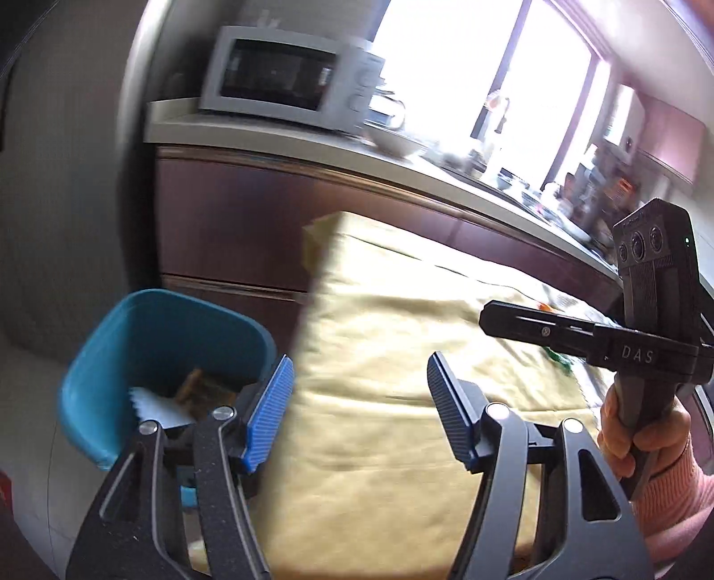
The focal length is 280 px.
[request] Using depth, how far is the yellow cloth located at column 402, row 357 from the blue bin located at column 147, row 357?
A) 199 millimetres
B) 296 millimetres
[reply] B) 296 millimetres
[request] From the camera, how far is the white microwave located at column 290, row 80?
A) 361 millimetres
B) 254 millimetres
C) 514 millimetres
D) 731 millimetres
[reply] C) 514 millimetres
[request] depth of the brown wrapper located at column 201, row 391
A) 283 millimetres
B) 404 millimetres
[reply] A) 283 millimetres
